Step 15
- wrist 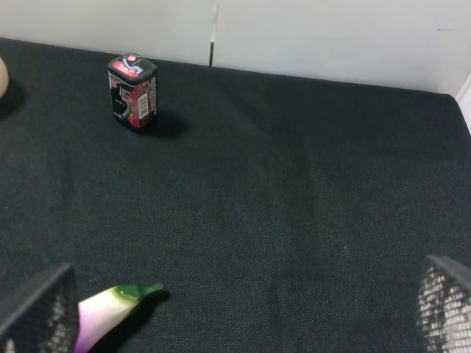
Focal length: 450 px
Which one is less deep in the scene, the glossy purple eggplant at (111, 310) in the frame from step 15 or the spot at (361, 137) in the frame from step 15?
I'd say the glossy purple eggplant at (111, 310) in the frame from step 15.
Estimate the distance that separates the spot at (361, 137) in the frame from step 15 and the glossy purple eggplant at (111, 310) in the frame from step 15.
Roughly 38.8 centimetres.
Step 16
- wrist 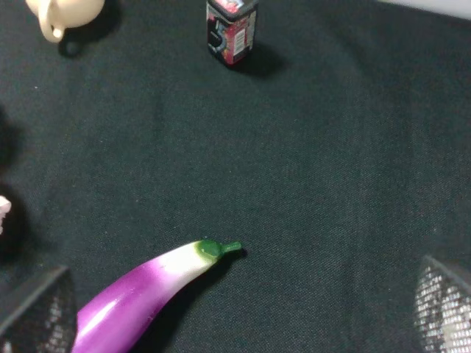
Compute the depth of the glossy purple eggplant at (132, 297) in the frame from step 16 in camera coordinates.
Maybe 35.5 centimetres.
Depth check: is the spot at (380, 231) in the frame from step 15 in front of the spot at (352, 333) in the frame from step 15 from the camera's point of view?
No.
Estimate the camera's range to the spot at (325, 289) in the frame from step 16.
Roughly 40.8 centimetres from the viewpoint.
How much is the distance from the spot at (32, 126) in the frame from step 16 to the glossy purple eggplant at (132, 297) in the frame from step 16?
22.2 centimetres or so.
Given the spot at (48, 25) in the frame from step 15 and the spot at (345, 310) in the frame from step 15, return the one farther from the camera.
The spot at (48, 25) in the frame from step 15 is farther.
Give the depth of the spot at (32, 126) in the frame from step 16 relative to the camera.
I'd say 46.3 centimetres.
